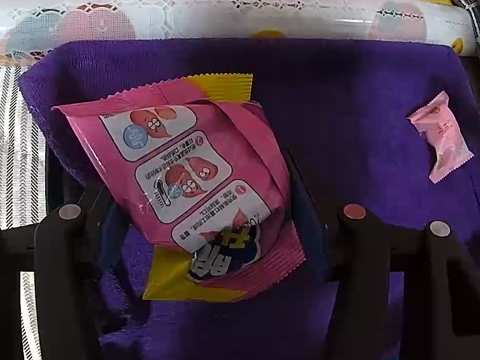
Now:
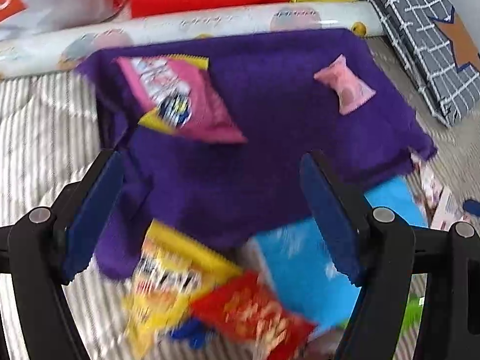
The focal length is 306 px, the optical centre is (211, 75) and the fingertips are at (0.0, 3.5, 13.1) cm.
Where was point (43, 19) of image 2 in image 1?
out of view
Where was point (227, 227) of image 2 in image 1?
out of view
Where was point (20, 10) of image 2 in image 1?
out of view
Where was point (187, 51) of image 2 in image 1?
[223, 62]
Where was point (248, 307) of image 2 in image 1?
out of view
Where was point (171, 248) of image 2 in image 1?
out of view
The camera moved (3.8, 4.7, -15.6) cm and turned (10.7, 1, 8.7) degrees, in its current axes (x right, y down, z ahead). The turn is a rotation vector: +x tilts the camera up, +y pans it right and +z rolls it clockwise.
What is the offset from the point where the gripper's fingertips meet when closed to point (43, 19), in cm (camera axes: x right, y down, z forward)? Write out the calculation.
Match in image 1: out of view, so can't triangulate
Depth by eye ≈ 28.5 cm
Right of the camera ≈ -17.8 cm
Down from the camera ≈ -5.9 cm
From the fingertips = (right, down, depth) - fingertips = (-17.8, -5.9, 28.5) - (0.0, 3.5, 13.1) = (-17.8, -9.4, 15.4) cm
Between the fingers? no
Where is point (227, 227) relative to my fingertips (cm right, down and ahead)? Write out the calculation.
Match in image 1: out of view, so can't triangulate
Depth by eye ≈ 22.5 cm
Right of the camera ≈ 1.3 cm
Down from the camera ≈ 12.3 cm
From the fingertips = (right, down, depth) - fingertips = (1.3, 12.3, 22.5) - (0.0, 3.5, 13.1) = (1.3, 8.8, 9.4) cm
Between the fingers? no
